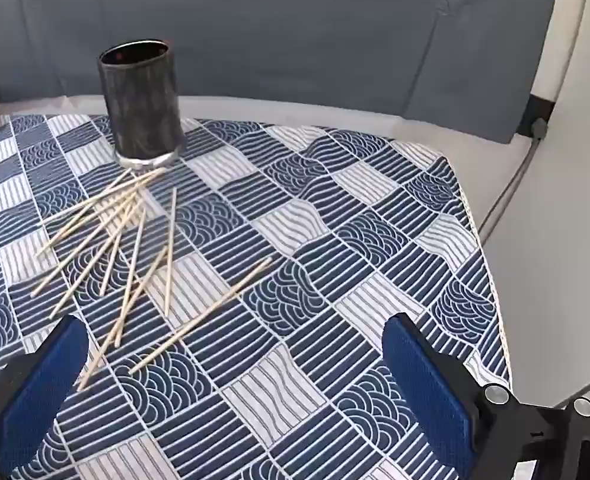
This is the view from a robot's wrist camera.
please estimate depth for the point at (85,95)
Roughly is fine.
61 centimeters
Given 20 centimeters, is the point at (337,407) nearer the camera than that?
no
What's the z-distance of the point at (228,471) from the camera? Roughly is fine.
25 centimeters
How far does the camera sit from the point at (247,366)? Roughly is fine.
32 centimeters
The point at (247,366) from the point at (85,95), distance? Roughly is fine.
63 centimeters
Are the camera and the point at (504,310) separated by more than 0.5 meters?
yes
